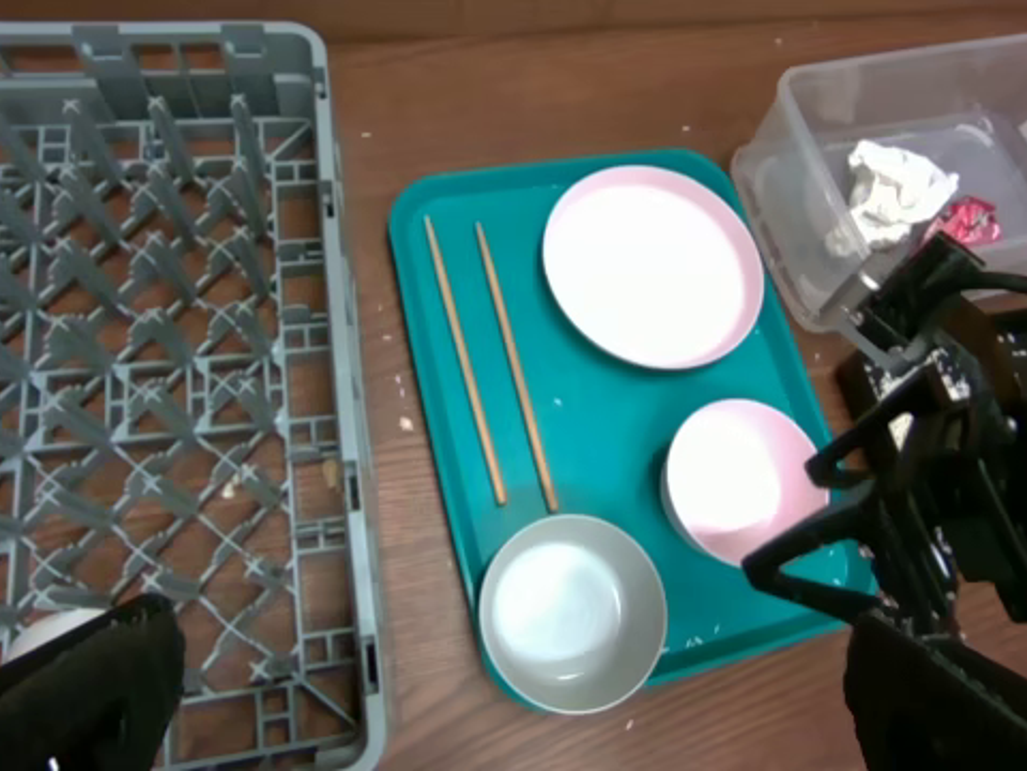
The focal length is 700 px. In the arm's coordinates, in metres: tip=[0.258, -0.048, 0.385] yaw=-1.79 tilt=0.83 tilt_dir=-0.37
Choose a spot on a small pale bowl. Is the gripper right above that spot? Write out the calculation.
Small pale bowl: pixel (570, 600)
Where the gripper would land: (415, 647)
Gap right in the picture: about 0.103 m
Gap up in the picture: about 0.031 m
Picture right, in the arm's axes = (cos(yaw), sin(yaw)) = (cos(-1.79), sin(-1.79)) = (-0.217, -0.976)
Picture up, in the arm's axes = (-sin(yaw), cos(yaw)) = (0.976, -0.217)
Move = gap right * picture right + gap up * picture up = 0.103 * (-0.217, -0.976) + 0.031 * (0.976, -0.217) = (0.008, -0.107) m
New position = tip + move = (0.258, -0.048) + (0.008, -0.107) = (0.266, -0.155) m
Distance to move = sqrt(0.008^2 + (-0.107)^2) = 0.107 m
Lined up (within 0.02 m)? 0.107 >= 0.02, so no
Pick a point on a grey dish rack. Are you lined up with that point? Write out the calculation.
Grey dish rack: pixel (99, 431)
Where the gripper would land: (415, 647)
Gap right in the picture: about -0.209 m
Gap up in the picture: about 0.125 m
Picture right, in the arm's axes = (cos(yaw), sin(yaw)) = (cos(-1.79), sin(-1.79)) = (-0.217, -0.976)
Picture up, in the arm's axes = (-sin(yaw), cos(yaw)) = (0.976, -0.217)
Move = gap right * picture right + gap up * picture up = -0.209 * (-0.217, -0.976) + 0.125 * (0.976, -0.217) = (0.167, 0.177) m
New position = tip + move = (0.258, -0.048) + (0.167, 0.177) = (0.425, 0.129) m
Distance to move = sqrt(0.167^2 + 0.177^2) = 0.243 m
Lined up (within 0.02 m)? 0.243 >= 0.02, so no
